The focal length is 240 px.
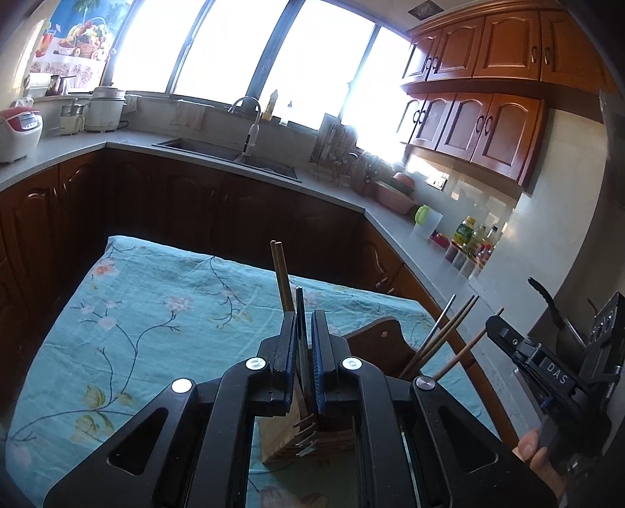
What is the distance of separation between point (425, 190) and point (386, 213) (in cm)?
48.3

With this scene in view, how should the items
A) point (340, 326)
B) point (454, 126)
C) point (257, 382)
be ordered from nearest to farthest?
point (257, 382)
point (340, 326)
point (454, 126)

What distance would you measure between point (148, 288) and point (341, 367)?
0.365 m

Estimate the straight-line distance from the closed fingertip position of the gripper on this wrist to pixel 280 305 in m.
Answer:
0.299

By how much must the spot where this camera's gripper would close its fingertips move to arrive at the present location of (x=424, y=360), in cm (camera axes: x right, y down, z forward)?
(12.4, 6.9, 7.4)

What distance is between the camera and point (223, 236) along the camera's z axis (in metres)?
1.171

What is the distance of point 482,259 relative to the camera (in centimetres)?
83.6

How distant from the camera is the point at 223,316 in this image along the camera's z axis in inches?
14.03

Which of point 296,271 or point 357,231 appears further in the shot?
point 296,271

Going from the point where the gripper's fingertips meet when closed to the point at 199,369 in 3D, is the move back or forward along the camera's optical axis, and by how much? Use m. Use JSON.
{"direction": "forward", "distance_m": 0.131}

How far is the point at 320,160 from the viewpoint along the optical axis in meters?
1.387

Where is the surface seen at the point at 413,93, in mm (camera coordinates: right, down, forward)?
(808, -1165, 1294)

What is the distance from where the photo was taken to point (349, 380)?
76 millimetres

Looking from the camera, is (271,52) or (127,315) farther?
(271,52)

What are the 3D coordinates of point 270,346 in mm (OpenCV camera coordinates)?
(-13, 38, 97)

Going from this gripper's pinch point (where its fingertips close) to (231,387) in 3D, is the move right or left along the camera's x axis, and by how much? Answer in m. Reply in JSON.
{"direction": "left", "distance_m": 0.022}

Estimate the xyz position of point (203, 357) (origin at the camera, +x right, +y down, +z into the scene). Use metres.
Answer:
(-0.128, 0.133, 0.279)

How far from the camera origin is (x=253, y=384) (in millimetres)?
74

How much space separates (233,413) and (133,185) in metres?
1.280

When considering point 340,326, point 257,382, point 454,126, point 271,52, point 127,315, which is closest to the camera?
point 257,382

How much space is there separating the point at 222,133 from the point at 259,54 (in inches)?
27.47

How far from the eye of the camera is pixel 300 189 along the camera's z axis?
3.637ft

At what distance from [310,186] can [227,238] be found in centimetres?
49.4

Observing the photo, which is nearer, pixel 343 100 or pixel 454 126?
pixel 454 126

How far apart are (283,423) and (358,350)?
0.087m

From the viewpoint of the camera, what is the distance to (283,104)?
55.02 inches

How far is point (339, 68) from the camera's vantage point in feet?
4.525
